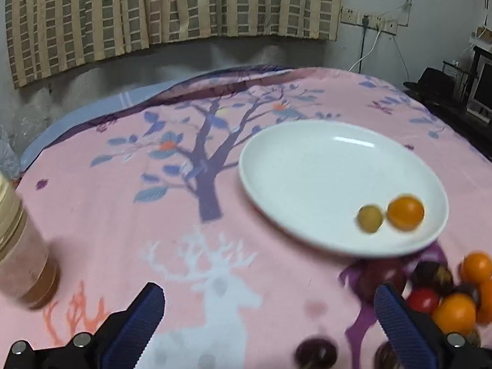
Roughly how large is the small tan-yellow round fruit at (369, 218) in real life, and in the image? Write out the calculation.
Actual size ≈ 2.8 cm
Edge pixels: (365, 232), (374, 204)
Size in the image = √((374 − 365)² + (232 − 204)²) = 29 px
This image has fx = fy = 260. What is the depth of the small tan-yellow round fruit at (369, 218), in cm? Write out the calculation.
Distance = focal length × actual size ÷ size in the image = 260 × 2.8 ÷ 29 = 25.1 cm
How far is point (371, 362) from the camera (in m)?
0.165
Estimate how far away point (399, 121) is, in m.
0.493
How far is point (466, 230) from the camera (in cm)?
26.8
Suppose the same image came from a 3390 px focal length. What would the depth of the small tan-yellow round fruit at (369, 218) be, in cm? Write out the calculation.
Distance = focal length × actual size ÷ size in the image = 3390 × 2.8 ÷ 29 = 327.3 cm
